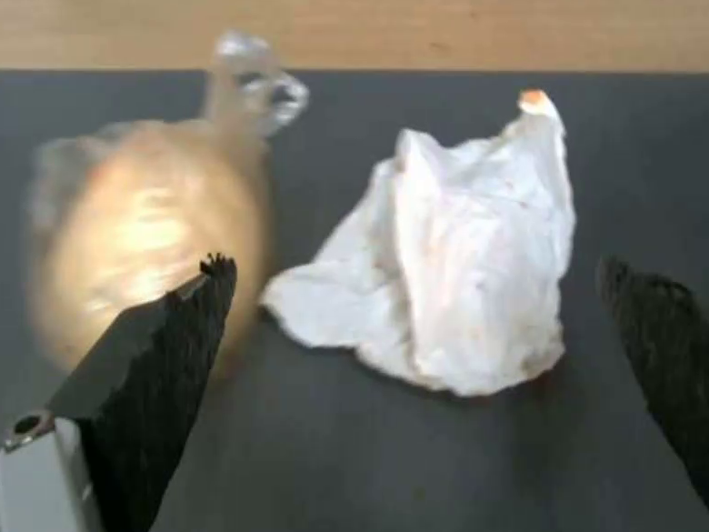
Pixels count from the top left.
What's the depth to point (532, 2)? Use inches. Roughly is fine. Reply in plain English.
The camera sees point (532, 2) at a depth of 10 inches.
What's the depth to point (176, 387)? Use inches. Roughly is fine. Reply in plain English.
The camera sees point (176, 387) at a depth of 4 inches.
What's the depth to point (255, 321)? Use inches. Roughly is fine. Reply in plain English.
The camera sees point (255, 321) at a depth of 6 inches.
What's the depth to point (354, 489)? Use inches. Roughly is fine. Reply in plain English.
The camera sees point (354, 489) at a depth of 5 inches.
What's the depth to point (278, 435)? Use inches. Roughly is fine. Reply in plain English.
The camera sees point (278, 435) at a depth of 6 inches.
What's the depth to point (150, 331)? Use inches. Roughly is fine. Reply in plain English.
The camera sees point (150, 331) at a depth of 3 inches.
